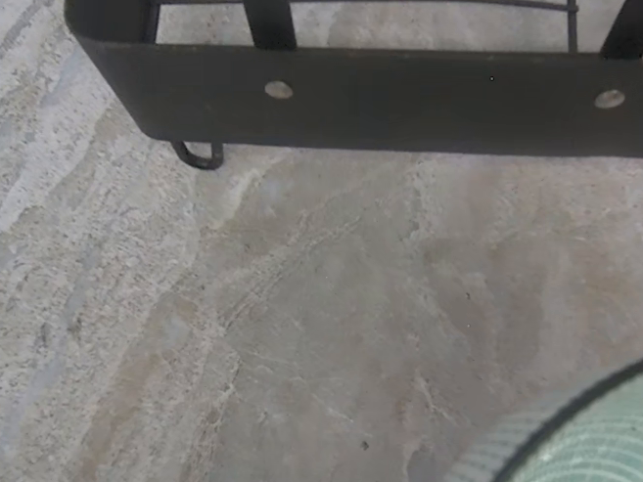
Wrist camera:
Prompt: Length of the straight line joining the point at (236, 276) and the point at (599, 261)? Use cm. Round it. Tell me briefly.
Response: Roughly 13 cm in a straight line.

Prompt: In this picture, how far from the camera is the point at (236, 276)? Use cm. Round it. Tell me briefly.
Response: 24 cm or so.

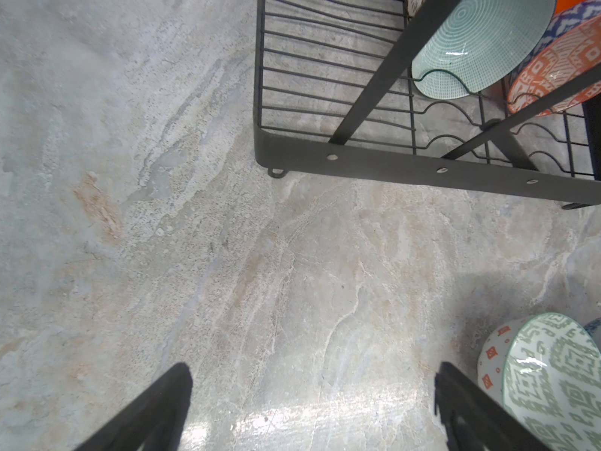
Prompt: Length of the straight line joining the point at (280, 309) and the point at (273, 357)? Use cm. Round it. Tell me briefly.
Response: Roughly 4 cm in a straight line.

Prompt: In this picture, how far from the camera is the point at (76, 214)? Use cm. Round it. Tell me briefly.
Response: 20 cm or so.

